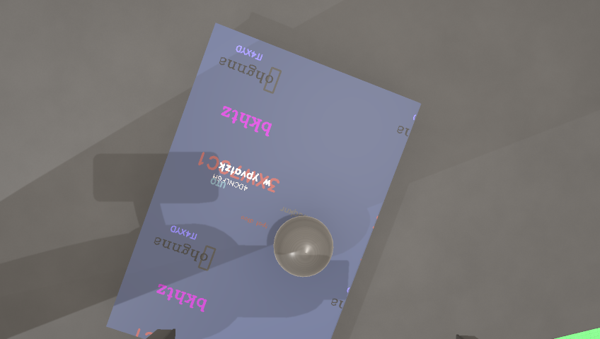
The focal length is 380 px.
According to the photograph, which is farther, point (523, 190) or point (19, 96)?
point (523, 190)

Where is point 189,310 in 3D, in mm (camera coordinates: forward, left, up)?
(273, 79, -101)

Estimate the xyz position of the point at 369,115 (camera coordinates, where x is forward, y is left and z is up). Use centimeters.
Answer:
(27.2, -5.0, 3.9)

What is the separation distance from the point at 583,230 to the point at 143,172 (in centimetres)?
35.7

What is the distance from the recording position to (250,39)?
0.26 m

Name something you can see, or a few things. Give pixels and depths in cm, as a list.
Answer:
- book [250, 180]: 27.0 cm
- ball [303, 246]: 23.5 cm

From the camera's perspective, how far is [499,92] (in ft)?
1.00

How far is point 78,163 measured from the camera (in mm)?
289

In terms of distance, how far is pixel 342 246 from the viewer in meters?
0.28

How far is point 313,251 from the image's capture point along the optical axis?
23.5 cm

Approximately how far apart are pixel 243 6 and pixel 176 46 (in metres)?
0.06

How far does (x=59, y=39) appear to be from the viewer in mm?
283

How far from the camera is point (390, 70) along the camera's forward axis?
0.30m

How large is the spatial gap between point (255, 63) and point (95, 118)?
0.425 ft

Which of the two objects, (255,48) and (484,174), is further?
(484,174)

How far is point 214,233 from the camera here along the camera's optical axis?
10.65 inches

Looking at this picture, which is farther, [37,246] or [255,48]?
[37,246]

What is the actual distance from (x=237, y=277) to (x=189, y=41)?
179 millimetres
